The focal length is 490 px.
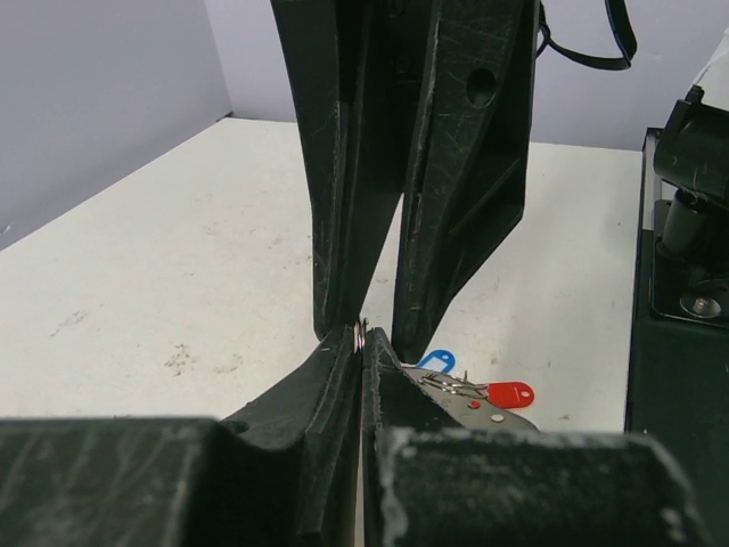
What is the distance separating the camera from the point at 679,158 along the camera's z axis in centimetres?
38.8

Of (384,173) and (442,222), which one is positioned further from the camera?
(384,173)

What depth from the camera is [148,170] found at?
2.494 feet

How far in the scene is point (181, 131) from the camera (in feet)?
2.904

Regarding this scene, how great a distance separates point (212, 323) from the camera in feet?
1.520

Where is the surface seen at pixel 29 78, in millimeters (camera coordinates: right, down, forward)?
(-432, -252, 642)

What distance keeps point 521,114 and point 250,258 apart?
42.8 centimetres

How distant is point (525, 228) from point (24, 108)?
0.649 metres

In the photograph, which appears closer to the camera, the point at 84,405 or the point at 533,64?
the point at 533,64

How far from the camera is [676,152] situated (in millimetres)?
390

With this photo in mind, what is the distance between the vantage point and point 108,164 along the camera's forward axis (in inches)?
30.43

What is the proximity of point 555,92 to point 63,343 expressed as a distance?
694 mm

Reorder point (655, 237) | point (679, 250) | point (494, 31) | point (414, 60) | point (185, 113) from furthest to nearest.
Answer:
point (185, 113), point (655, 237), point (679, 250), point (414, 60), point (494, 31)

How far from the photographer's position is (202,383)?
15.89 inches

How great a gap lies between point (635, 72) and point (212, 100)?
0.710m

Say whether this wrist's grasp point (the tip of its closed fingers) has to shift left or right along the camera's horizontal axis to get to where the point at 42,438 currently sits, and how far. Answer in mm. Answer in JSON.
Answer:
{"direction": "left", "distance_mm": 20}

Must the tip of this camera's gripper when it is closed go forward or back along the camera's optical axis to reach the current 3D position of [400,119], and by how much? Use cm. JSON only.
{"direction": "forward", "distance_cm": 2.4}

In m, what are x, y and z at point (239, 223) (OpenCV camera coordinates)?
(-0.151, -0.060, 0.603)

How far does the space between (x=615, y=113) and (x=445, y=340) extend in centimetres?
49.2

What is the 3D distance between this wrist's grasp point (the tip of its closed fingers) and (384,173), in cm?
6.0

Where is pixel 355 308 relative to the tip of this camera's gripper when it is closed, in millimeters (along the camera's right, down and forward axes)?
(-2, -7, 15)

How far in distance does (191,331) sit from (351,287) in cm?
33.8

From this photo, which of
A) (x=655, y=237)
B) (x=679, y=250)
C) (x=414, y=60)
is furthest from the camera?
(x=655, y=237)

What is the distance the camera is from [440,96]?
0.133m

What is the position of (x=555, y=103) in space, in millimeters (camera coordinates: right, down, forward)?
(281, -251, 718)

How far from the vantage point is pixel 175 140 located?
2.889 ft

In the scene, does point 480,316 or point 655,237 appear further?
point 655,237
